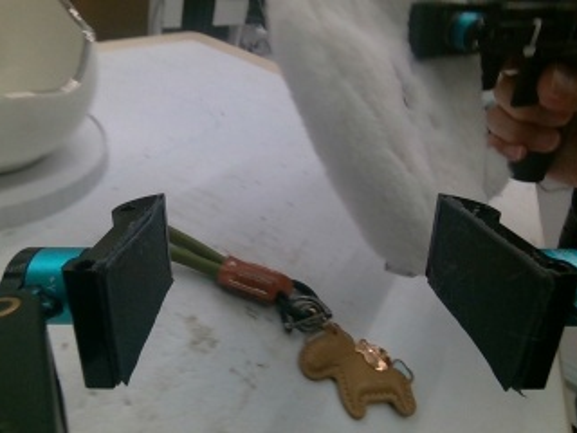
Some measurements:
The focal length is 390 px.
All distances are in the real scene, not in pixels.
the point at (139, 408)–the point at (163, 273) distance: 8.3 centimeters.
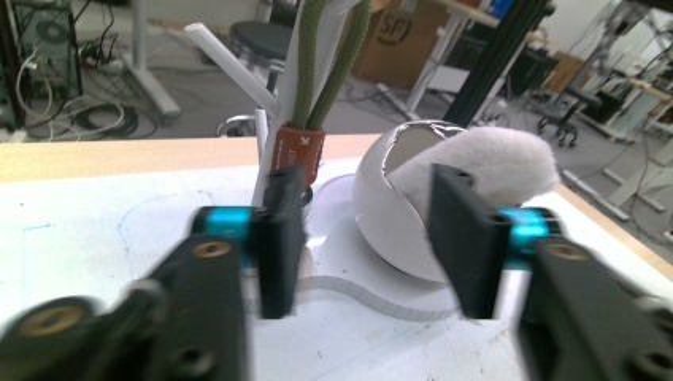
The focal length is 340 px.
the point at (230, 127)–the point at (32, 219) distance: 135.4 centimeters.
